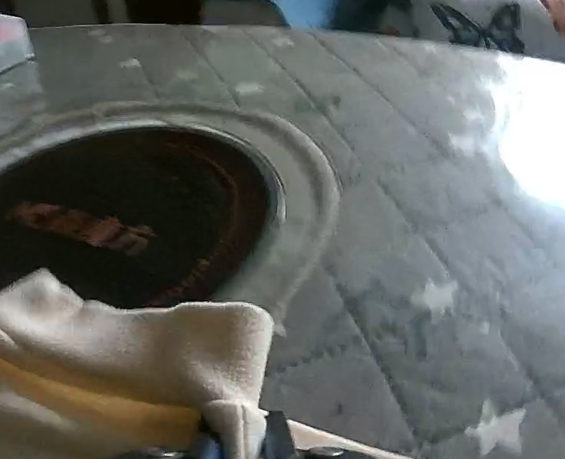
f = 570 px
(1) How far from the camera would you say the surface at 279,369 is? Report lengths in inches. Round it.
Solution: ~9 inches
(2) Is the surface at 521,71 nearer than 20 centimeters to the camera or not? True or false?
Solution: False
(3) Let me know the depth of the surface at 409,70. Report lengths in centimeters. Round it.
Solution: ~45 centimeters
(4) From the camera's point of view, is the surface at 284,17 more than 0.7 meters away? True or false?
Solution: True
